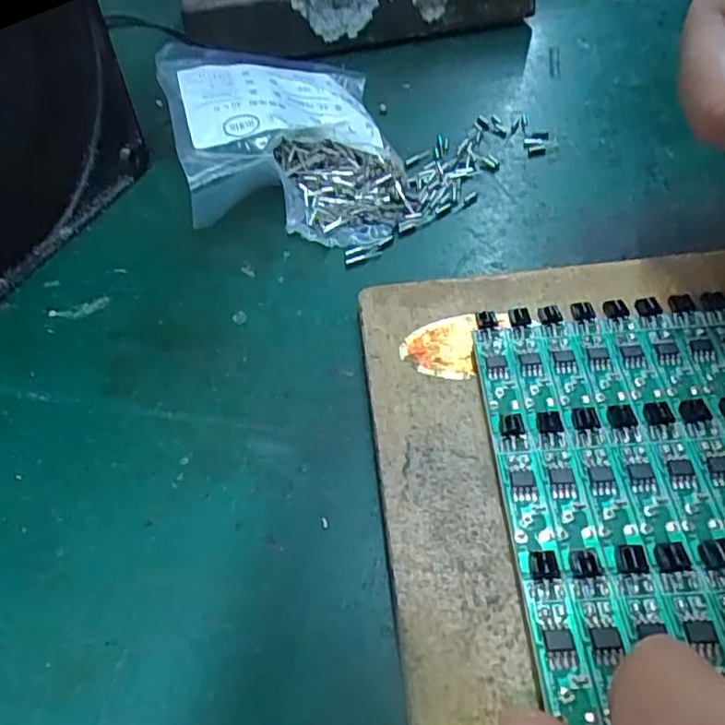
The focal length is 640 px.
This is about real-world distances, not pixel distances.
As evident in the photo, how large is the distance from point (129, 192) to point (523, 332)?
149 mm

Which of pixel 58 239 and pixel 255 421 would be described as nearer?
pixel 255 421

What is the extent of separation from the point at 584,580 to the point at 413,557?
0.105 ft

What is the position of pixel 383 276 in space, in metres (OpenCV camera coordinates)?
(0.006, -0.026, 0.192)

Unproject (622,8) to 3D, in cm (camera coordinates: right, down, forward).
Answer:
(12.6, -17.2, 31.2)

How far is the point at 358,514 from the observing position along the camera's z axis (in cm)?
14.0

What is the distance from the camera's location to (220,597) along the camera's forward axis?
0.427 ft

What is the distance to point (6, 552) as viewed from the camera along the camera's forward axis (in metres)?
0.139

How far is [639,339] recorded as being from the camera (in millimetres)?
154

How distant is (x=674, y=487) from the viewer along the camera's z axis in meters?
0.129

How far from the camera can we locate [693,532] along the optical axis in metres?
0.122

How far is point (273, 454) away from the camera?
15.2 centimetres

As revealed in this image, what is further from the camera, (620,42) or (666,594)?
(620,42)

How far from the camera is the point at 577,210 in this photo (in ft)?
0.676

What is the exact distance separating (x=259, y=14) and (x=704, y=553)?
0.860 ft

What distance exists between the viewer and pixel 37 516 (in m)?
0.144

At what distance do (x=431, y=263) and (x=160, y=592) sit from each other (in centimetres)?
11.8

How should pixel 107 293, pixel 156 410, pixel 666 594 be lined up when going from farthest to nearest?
pixel 107 293 > pixel 156 410 > pixel 666 594

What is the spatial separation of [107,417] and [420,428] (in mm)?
79

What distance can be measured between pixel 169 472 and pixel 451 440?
0.216 feet

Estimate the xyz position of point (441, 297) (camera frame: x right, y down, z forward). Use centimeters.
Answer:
(2.2, -1.8, 17.6)

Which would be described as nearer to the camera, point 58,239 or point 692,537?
point 692,537

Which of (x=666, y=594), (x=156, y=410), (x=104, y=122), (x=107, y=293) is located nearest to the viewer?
(x=666, y=594)
